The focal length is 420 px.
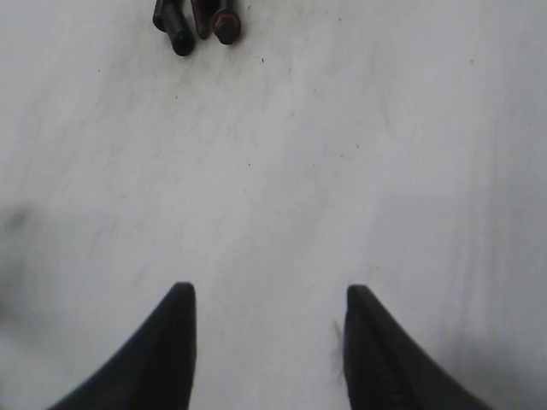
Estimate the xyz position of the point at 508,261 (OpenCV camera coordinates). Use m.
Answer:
(0.080, 0.026, 0.150)

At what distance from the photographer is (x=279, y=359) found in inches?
7.18

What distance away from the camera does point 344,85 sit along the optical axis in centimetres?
20.7

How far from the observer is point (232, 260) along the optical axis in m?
0.21

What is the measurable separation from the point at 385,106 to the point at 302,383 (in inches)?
4.83

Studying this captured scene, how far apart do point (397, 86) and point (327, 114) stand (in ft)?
0.11

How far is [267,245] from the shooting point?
20.0cm

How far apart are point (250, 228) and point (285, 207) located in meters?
0.02

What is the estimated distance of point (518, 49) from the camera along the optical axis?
0.17 meters

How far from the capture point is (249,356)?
0.623 ft

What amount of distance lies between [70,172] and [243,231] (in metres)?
0.15

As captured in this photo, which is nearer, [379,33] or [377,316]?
[377,316]

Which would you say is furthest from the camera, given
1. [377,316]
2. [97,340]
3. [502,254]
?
[97,340]

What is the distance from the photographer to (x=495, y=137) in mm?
164

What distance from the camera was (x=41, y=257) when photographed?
0.920ft

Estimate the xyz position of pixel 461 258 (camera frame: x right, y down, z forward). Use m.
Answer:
(0.067, 0.026, 0.158)

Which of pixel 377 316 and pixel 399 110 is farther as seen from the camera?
pixel 399 110

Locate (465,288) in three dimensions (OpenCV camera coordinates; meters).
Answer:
(0.067, 0.036, 0.155)

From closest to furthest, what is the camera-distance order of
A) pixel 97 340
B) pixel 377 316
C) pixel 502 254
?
pixel 377 316 → pixel 502 254 → pixel 97 340

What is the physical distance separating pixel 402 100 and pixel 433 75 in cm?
1.6

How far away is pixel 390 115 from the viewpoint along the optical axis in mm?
189

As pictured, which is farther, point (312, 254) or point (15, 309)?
point (15, 309)

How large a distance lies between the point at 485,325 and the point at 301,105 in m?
0.13
